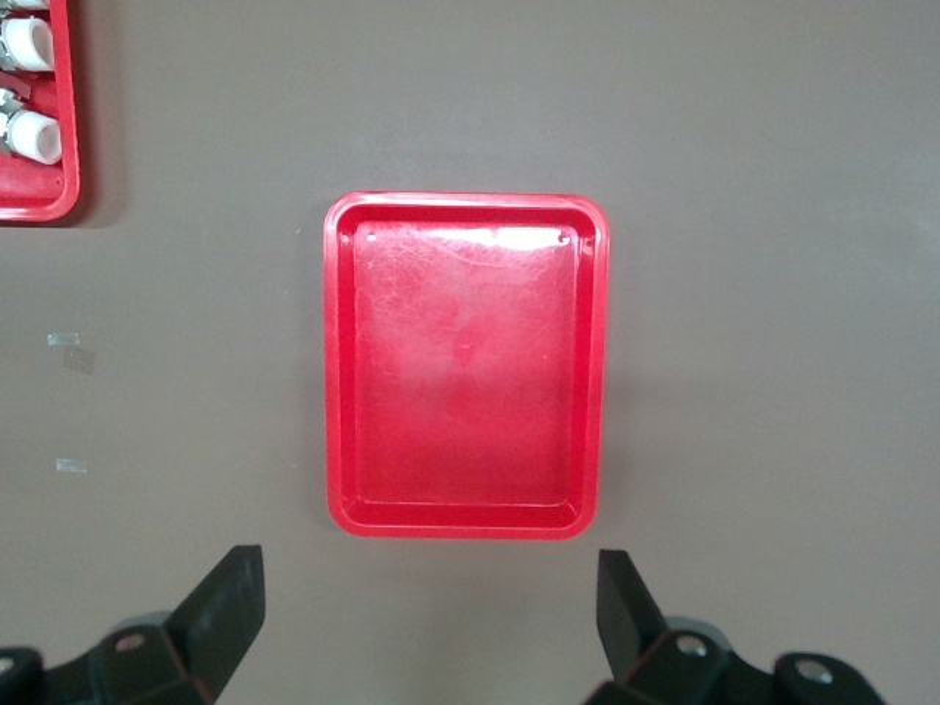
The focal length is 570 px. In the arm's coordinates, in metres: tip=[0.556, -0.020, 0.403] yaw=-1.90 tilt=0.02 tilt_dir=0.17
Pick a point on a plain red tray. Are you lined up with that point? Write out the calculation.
Plain red tray: pixel (464, 301)
Spot straight below the gripper: (462, 374)
Error right in the picture ≈ 0.003 m
Error up in the picture ≈ 0.072 m
Picture right, in the arm's axes = (cos(yaw), sin(yaw)) = (cos(-1.90), sin(-1.90)) = (-0.323, -0.946)
Picture up, in the arm's axes = (-sin(yaw), cos(yaw)) = (0.946, -0.323)
Move = error right * picture right + error up * picture up = 0.003 * (-0.323, -0.946) + 0.072 * (0.946, -0.323) = (0.067, -0.026) m
Goal = tip + move = (0.556, -0.020) + (0.067, -0.026) = (0.623, -0.046) m
Length of the move = sqrt(0.067^2 + (-0.026)^2) = 0.072 m
Lined up (within 0.02 m)? 0.072 >= 0.02, so no
